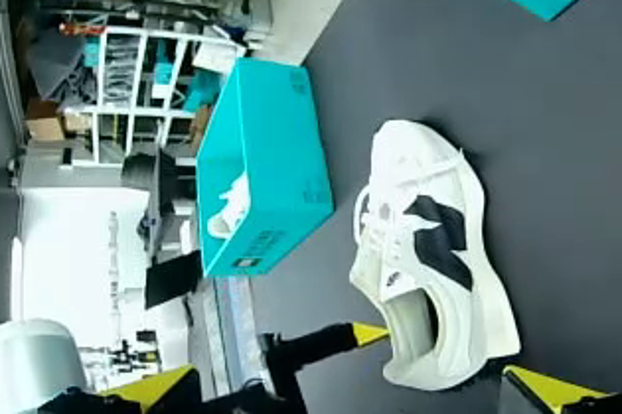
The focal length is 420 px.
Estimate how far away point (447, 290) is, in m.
0.35
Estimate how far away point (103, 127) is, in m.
4.26
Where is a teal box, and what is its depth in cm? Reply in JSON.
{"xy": [263, 131], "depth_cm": 64.0}
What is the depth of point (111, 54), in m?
2.94
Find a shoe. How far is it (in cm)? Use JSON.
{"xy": [425, 271], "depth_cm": 35.2}
